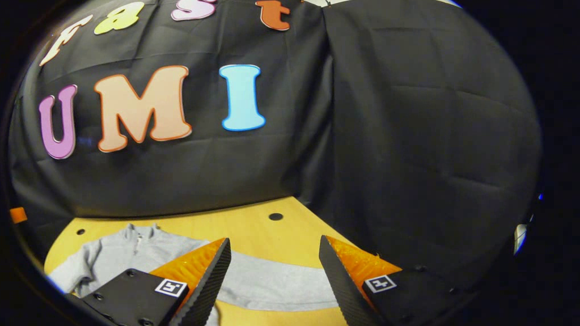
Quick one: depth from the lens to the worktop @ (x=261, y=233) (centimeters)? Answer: 53.6
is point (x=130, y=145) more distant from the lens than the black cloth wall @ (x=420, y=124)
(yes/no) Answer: No.
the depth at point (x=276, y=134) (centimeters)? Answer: 84.8
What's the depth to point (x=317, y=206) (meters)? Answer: 1.080
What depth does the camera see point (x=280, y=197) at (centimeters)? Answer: 89.4
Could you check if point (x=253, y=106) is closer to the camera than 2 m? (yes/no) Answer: Yes.
